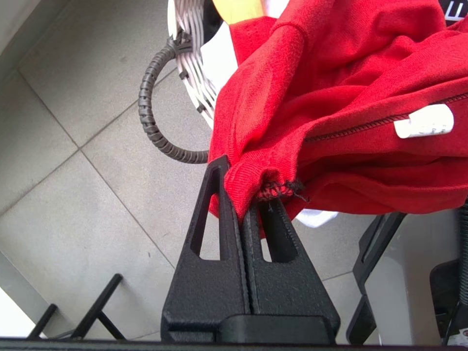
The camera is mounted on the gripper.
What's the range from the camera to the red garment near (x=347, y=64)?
19.4 centimeters
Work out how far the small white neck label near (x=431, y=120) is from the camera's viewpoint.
13.7 centimeters
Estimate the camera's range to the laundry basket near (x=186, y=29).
30.8 centimeters
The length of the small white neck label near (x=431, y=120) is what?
2.5 centimeters
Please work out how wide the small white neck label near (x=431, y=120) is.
1.2 centimeters
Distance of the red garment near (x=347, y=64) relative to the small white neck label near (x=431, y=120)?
7.3 centimeters
